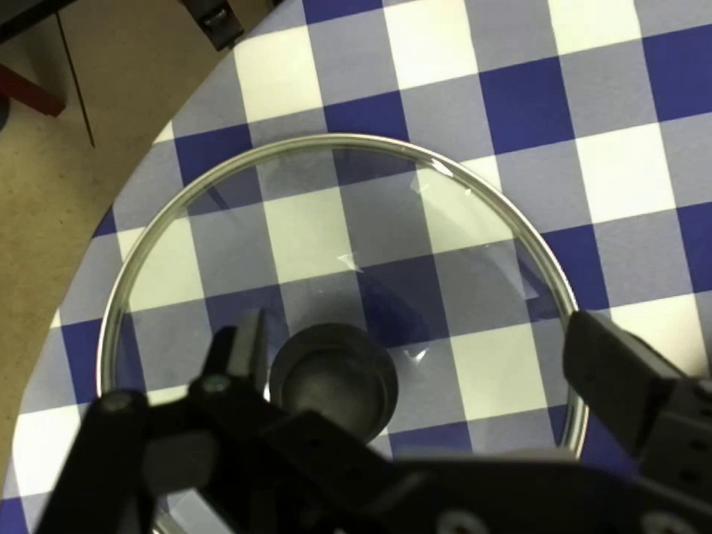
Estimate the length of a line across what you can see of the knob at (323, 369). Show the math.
Real span ≈ 5.8 cm
Edge pixels: (278, 351), (397, 399)
Apparent span = sqrt((397 - 278)^2 + (399 - 351)^2) = 128 px
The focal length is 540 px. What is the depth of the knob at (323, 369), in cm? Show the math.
Distance = focal length * real span / apparent span = 540 * 5.8 / 128 = 24.5 cm
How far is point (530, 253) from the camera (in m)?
0.276
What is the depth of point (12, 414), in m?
1.056
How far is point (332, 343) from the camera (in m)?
0.242
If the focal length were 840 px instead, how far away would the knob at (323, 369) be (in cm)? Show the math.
Distance = focal length * real span / apparent span = 840 * 5.8 / 128 = 38.1 cm
